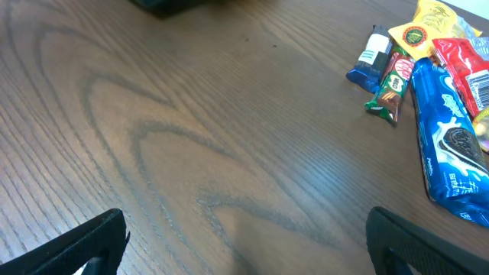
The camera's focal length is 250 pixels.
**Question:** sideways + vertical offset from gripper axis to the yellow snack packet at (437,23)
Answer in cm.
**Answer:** Shift 26.3 centimetres right and 7.3 centimetres up.

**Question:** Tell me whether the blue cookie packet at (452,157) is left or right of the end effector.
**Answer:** Right for the blue cookie packet at (452,157).

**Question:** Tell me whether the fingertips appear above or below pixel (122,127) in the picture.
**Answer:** In the picture, the fingertips are below pixel (122,127).

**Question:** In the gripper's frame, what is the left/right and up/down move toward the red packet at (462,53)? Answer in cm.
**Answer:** It's 26.0 centimetres right and 4.0 centimetres up.

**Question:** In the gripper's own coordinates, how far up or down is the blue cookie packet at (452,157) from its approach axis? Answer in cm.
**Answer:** Shift 3.1 centimetres down.

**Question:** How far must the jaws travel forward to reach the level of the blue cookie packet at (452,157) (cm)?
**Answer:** The blue cookie packet at (452,157): 11.0 centimetres.

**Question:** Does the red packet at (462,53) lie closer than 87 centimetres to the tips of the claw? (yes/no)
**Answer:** Yes

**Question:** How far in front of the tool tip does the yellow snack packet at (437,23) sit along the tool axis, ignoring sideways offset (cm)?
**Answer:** Something like 29.8 centimetres.

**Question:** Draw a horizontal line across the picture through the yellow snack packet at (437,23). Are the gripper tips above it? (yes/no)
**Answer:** No.

